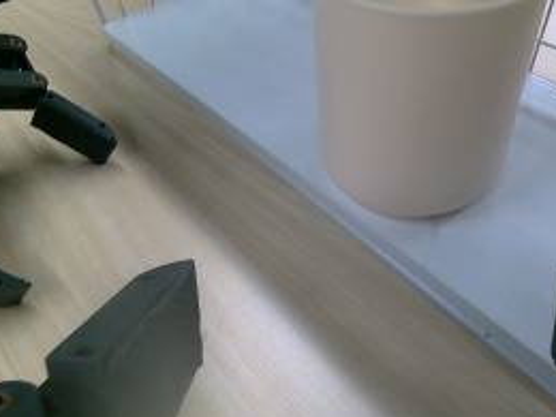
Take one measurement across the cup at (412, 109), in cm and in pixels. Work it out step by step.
Actual span ≈ 7.5 cm
Endpoints: (321, 109), (516, 109)
Span in the image = 516 - 321 = 195 px
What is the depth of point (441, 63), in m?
0.15
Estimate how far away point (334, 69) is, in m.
0.17
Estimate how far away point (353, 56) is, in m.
0.15
